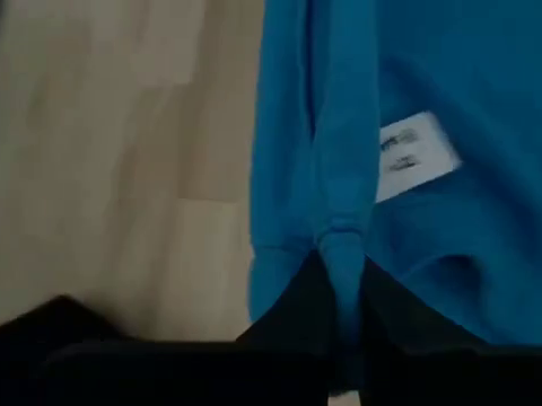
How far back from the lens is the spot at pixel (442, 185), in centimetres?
The spot at pixel (442, 185) sits about 17.4 centimetres away.
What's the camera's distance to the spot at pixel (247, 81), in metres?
About 0.238 metres.
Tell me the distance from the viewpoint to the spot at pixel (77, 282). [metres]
Approximately 0.250 metres.
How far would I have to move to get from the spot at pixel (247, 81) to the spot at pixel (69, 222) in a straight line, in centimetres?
15.5 centimetres
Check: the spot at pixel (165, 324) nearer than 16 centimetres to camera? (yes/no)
No
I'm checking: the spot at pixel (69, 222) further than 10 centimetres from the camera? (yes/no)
Yes
